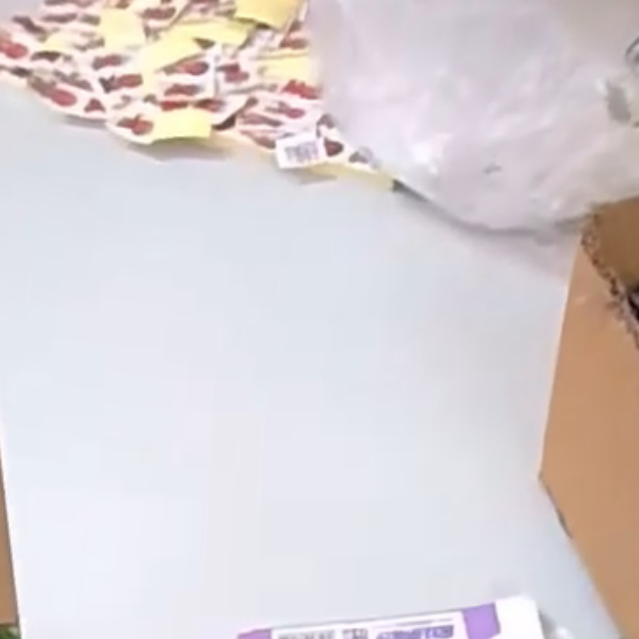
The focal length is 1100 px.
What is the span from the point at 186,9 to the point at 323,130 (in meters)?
0.20

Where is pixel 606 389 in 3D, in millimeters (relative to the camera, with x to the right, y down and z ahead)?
(117, 29, 443)

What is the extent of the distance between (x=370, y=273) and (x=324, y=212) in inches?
2.04

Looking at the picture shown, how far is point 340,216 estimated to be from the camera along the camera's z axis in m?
0.74

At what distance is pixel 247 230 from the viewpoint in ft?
2.52

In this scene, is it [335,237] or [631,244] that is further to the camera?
[335,237]

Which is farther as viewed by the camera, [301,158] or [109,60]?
[109,60]

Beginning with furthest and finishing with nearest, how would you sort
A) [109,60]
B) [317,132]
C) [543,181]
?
1. [109,60]
2. [317,132]
3. [543,181]

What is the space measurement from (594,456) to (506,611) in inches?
3.17

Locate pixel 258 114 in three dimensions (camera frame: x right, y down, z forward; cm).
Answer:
(-4.3, -14.4, 78.2)

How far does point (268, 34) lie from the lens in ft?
2.75

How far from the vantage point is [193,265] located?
31.43 inches

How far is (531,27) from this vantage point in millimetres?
659

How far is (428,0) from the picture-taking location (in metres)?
0.65

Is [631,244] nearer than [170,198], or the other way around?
[631,244]

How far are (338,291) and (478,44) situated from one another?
0.20 m

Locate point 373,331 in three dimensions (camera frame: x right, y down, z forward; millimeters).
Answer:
(38, 9, 773)

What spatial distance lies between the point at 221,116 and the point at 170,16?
13.3cm

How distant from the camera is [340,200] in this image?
0.74 m

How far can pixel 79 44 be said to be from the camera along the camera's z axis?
2.796 ft

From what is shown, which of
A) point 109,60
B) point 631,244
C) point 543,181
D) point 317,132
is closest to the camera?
point 631,244

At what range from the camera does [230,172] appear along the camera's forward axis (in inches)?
29.63

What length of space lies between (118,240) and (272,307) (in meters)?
0.12
